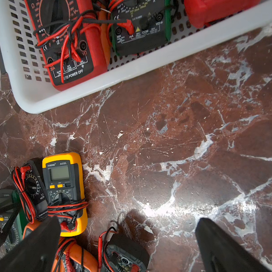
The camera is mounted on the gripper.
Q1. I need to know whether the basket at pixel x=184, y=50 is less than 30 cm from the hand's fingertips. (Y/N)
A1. Y

